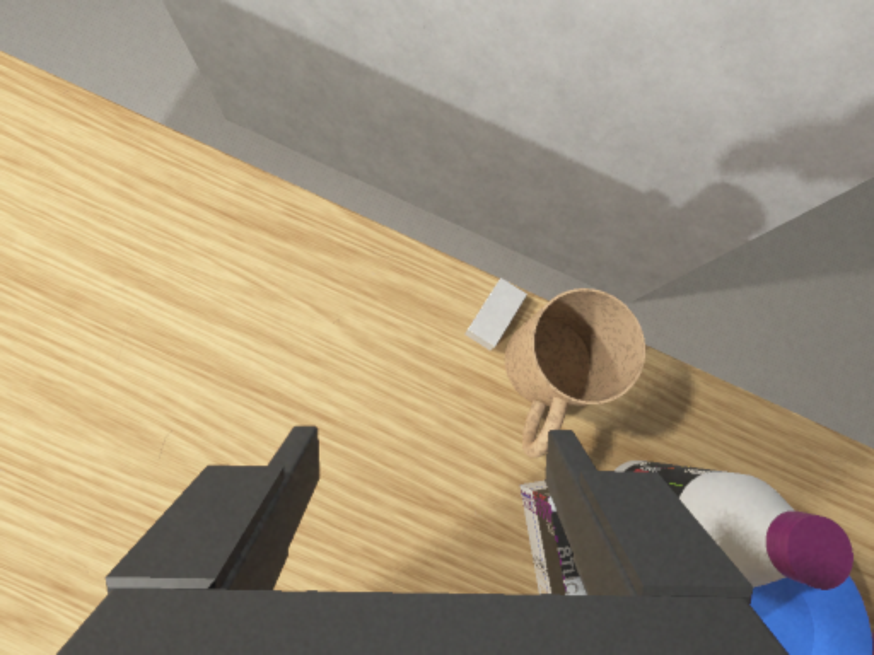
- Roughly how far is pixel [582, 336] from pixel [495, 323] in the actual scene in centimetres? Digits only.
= 7.1
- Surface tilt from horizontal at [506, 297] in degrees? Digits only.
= 0
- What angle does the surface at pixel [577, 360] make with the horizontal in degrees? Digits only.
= 0
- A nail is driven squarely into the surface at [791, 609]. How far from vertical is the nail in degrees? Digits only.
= 0
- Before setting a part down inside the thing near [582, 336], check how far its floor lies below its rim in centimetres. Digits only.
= 8.0
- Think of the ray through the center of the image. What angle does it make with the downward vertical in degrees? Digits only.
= 12
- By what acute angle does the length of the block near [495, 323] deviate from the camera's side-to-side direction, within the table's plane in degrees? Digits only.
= 58
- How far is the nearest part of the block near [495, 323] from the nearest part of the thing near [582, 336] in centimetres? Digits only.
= 0.8
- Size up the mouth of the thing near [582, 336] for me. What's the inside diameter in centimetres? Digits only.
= 6.8
